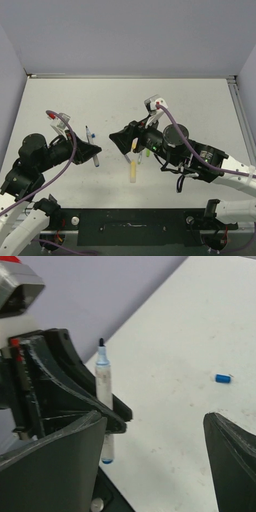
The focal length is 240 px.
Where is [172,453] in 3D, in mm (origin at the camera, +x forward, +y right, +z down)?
(491, 93, 144)

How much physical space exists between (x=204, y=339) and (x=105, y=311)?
31.7 centimetres

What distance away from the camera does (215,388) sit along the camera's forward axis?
51.5 cm

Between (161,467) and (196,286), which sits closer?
(161,467)

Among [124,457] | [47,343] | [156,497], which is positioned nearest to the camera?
[47,343]

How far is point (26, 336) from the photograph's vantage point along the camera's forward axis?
0.750 feet

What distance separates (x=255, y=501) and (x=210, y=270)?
781 mm

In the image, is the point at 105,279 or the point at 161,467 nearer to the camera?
the point at 161,467

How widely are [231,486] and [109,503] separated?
1.529ft

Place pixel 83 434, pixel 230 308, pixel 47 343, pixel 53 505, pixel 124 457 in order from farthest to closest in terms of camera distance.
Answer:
pixel 230 308
pixel 124 457
pixel 47 343
pixel 83 434
pixel 53 505

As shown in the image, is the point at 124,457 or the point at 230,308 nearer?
the point at 124,457

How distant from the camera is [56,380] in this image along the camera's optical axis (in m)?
0.225

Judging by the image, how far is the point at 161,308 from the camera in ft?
2.385

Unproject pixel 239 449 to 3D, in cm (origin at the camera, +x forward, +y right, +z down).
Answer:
(8.3, 4.0, 2.4)

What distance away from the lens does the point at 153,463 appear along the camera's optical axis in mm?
499

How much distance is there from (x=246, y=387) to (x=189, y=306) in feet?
1.028

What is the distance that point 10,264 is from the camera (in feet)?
0.675

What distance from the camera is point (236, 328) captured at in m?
0.565

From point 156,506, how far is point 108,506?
10.7 centimetres

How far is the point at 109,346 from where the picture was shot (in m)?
0.747

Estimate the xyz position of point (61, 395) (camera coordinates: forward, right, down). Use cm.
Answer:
(23.4, -6.2, 1.1)

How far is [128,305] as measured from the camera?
2.549 ft

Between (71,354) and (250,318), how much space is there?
49.2 centimetres
